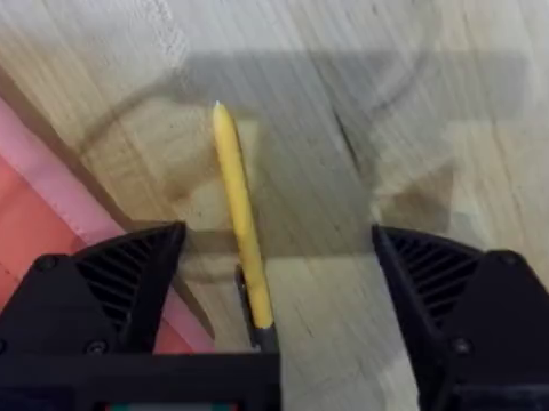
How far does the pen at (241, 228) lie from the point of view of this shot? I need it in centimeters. 20.3cm
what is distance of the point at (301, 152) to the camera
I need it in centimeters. 20.0cm
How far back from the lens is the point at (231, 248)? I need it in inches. 8.4in
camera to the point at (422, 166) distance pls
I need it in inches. 8.0in
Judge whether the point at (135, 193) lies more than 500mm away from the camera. no
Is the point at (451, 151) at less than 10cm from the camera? no
